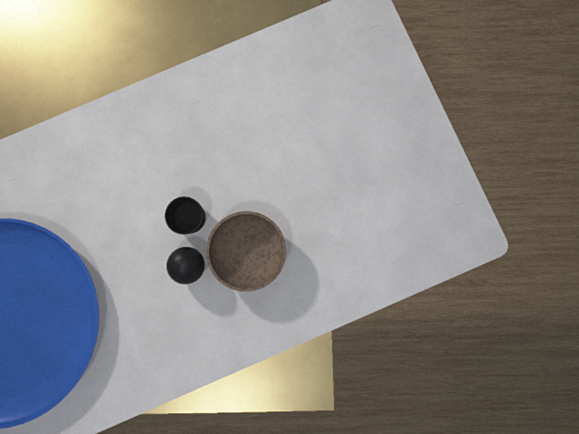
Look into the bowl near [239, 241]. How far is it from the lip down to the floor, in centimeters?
2.7
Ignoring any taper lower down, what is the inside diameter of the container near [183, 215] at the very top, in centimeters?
4.0
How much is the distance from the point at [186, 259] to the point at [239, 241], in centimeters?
6.7
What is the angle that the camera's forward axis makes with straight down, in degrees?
5
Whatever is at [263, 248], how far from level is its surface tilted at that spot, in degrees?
0
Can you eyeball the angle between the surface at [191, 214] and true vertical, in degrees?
90
